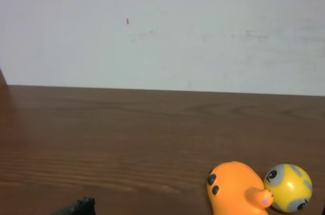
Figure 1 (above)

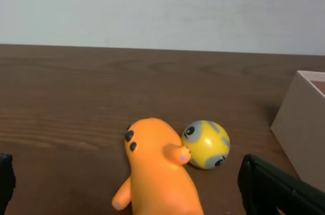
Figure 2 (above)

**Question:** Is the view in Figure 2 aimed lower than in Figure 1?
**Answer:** yes

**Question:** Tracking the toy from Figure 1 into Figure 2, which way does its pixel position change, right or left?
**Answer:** left

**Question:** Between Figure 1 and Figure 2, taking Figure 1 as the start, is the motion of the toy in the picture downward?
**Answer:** no

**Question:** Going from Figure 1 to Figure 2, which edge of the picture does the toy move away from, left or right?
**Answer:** right

